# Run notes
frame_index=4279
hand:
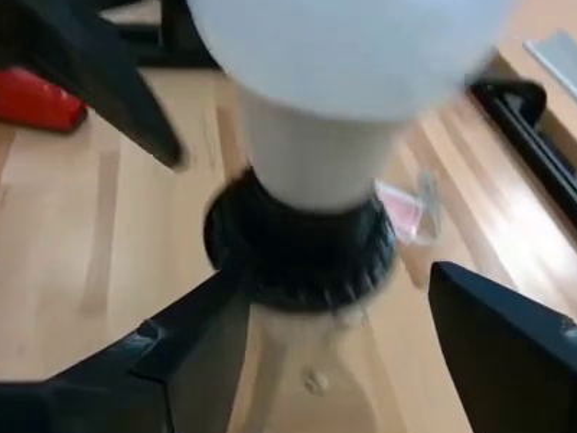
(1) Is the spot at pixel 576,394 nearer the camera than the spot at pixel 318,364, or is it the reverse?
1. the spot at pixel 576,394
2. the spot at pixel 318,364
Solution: 1
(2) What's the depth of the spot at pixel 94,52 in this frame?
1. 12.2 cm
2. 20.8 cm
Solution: 1
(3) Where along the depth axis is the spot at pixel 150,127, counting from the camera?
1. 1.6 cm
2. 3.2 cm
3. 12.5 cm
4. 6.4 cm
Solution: 3
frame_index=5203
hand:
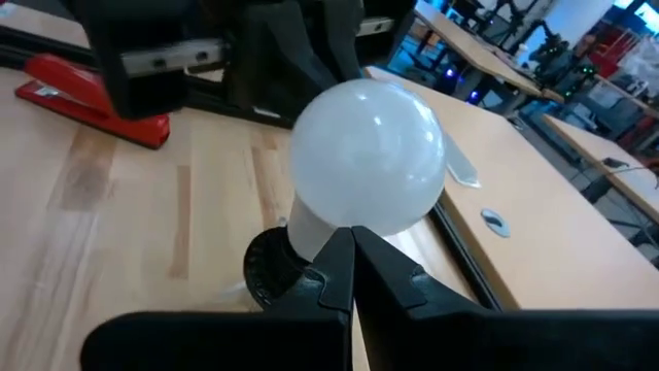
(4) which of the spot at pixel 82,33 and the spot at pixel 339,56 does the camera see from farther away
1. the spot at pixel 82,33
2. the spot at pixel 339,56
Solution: 1
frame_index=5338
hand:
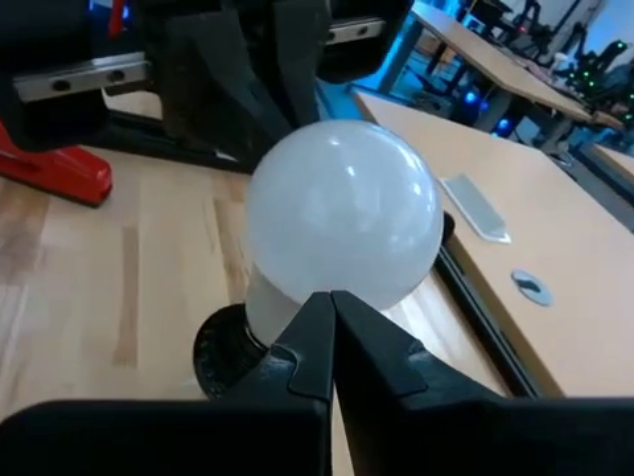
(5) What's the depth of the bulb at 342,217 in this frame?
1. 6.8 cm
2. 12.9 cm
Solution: 2
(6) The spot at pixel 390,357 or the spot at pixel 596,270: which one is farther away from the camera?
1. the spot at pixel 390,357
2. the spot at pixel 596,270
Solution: 2
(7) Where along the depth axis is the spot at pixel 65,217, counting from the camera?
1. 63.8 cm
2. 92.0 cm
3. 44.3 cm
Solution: 3
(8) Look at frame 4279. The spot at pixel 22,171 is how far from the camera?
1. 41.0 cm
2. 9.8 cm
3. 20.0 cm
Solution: 1
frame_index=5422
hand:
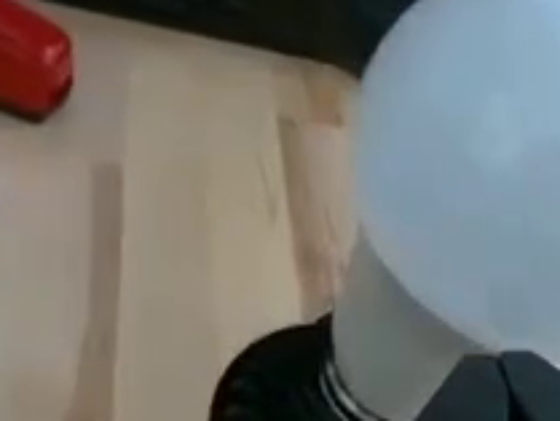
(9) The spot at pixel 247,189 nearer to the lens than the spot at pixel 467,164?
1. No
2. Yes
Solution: 1
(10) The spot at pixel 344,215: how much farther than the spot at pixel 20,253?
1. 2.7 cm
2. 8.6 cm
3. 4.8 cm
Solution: 2
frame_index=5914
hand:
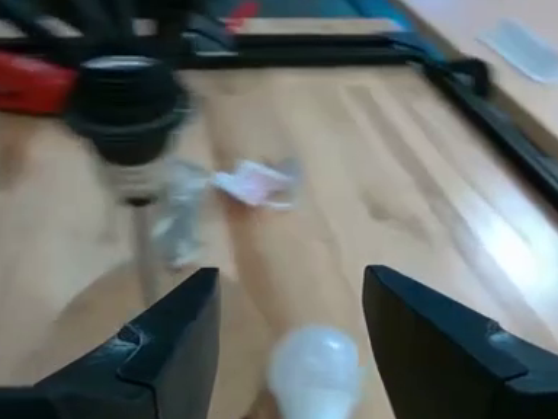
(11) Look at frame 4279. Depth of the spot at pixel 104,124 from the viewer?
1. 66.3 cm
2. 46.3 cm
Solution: 2
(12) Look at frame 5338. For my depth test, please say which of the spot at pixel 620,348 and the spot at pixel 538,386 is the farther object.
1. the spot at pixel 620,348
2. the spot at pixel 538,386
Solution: 1
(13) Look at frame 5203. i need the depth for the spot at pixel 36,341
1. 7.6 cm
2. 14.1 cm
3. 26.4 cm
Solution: 3
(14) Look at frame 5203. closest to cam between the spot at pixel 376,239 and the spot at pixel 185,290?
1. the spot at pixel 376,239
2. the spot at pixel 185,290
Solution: 1
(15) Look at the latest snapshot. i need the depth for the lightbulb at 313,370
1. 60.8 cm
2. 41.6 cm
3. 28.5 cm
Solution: 3
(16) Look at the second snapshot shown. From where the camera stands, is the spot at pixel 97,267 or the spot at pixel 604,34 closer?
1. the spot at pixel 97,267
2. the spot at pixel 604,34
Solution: 1
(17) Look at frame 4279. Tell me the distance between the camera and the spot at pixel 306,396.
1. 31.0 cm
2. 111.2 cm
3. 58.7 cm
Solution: 1
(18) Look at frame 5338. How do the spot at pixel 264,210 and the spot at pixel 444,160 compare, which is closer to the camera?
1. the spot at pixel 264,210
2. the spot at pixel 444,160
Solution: 1
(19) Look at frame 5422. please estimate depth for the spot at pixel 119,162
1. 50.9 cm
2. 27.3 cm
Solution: 1
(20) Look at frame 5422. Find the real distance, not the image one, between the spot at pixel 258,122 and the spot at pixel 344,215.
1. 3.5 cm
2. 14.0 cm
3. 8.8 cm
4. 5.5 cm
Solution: 3
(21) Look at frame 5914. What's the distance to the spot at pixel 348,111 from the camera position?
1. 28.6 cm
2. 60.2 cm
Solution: 2
